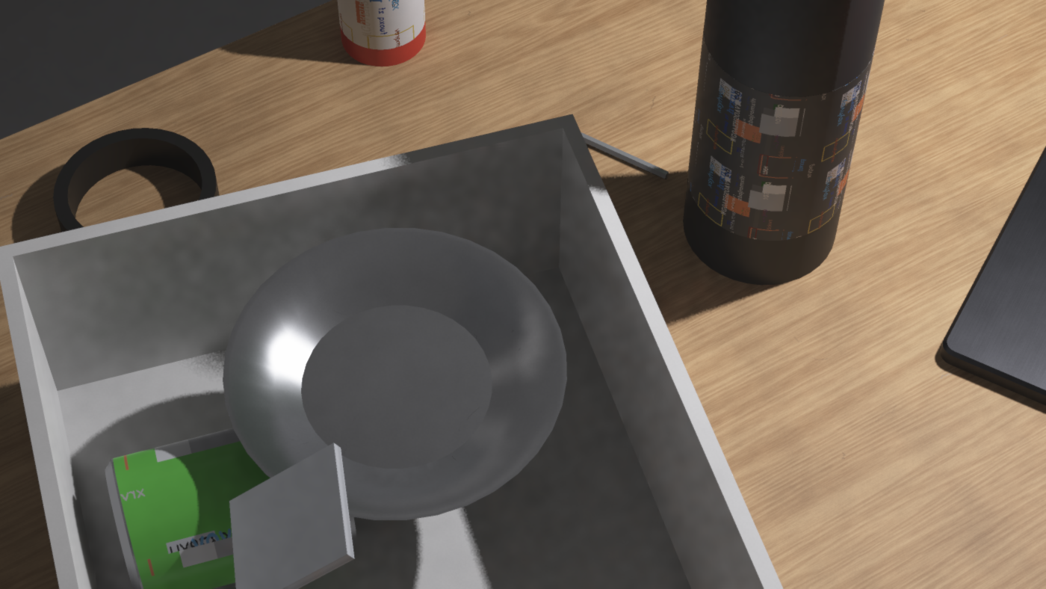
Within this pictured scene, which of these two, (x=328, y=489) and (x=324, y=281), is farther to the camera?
(x=324, y=281)

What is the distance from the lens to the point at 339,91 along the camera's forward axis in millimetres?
1188

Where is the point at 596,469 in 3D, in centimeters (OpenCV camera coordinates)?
(3.9, 9.2, 102.2)

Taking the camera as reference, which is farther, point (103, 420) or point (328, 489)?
point (103, 420)

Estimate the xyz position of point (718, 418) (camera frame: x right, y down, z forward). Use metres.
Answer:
(0.105, 0.066, 1.045)

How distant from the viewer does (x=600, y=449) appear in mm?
1030

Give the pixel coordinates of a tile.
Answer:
(293, 525)

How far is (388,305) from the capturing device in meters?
0.984

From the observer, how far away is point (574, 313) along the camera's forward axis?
1.083 meters

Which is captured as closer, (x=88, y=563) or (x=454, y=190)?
(x=88, y=563)

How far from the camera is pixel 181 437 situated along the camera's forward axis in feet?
3.390

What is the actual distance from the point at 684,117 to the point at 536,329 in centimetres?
26.3

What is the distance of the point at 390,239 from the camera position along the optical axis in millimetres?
988

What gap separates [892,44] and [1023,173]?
0.124m

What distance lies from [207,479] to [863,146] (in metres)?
0.457

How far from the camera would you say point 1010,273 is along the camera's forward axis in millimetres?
1090

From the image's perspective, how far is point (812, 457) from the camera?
1031 millimetres
